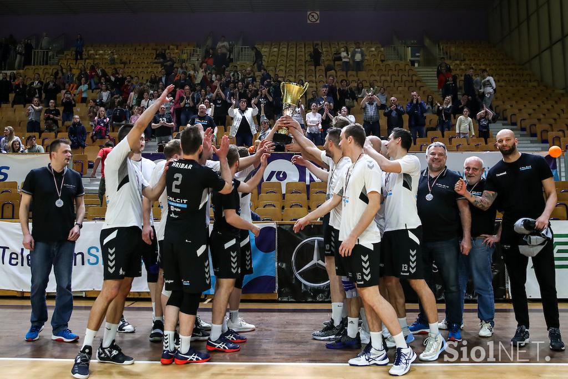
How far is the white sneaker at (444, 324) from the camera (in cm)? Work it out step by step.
Opposite edges: (437, 324), (463, 324)
Actual span parallel to the image plane ≈ 29.4 cm
Apparent span = 463 - 437 = 26 px
Focal length ≈ 480 px
Distance = focal length · actual span / apparent span = 480 · 29.4 / 26 = 542.8 cm
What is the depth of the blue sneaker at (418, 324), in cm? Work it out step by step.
Opposite edges: (408, 327), (429, 327)
Actual span parallel to the image plane ≈ 22.9 cm
Apparent span = 429 - 408 = 21 px
Distance = focal length · actual span / apparent span = 480 · 22.9 / 21 = 523.4 cm
